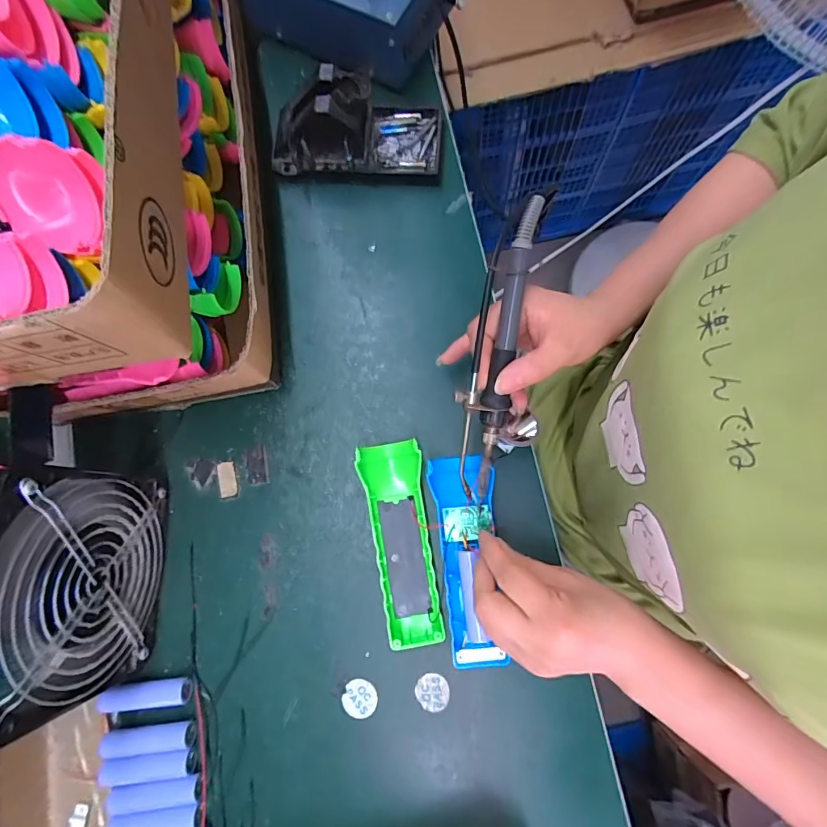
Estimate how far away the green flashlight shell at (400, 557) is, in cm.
35.3
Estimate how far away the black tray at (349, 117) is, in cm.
39.8
